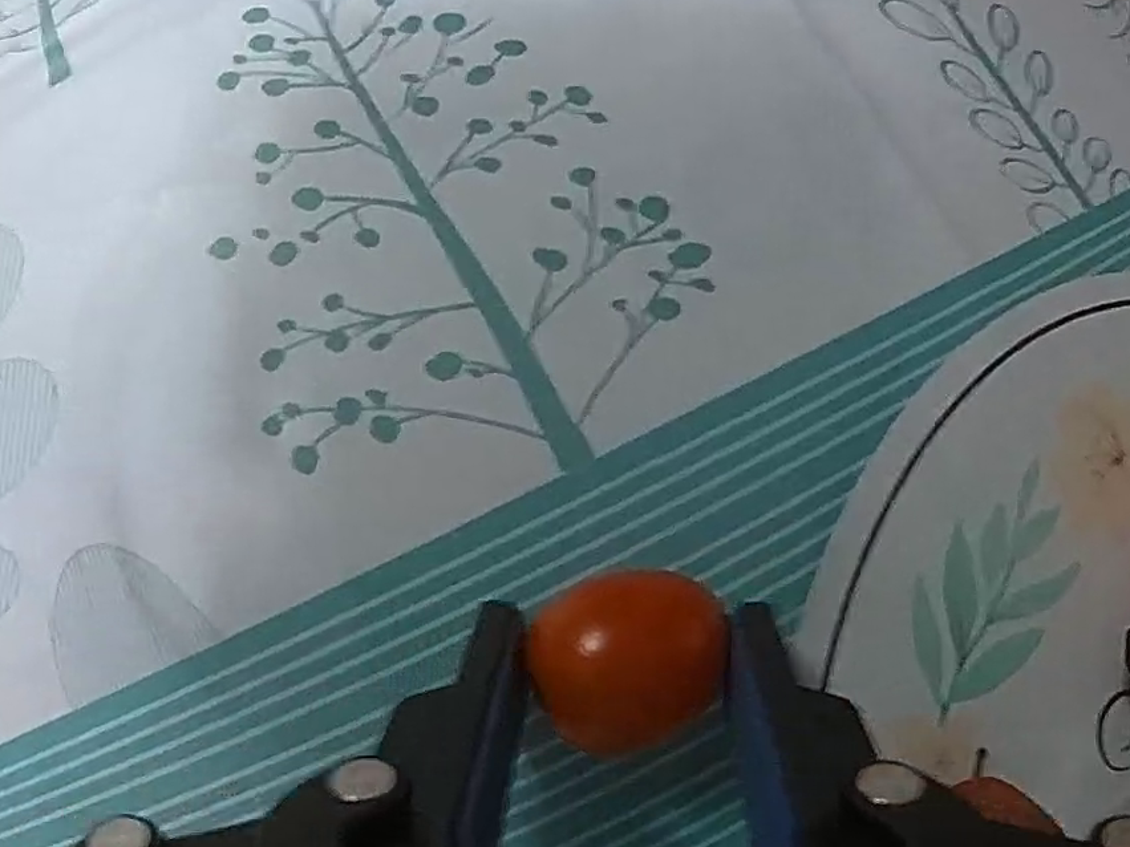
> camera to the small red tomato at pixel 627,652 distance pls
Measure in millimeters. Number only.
106
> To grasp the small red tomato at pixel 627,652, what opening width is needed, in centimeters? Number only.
2.8
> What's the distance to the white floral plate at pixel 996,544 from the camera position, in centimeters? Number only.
13.6
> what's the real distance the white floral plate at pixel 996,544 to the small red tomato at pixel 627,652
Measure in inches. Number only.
3.0
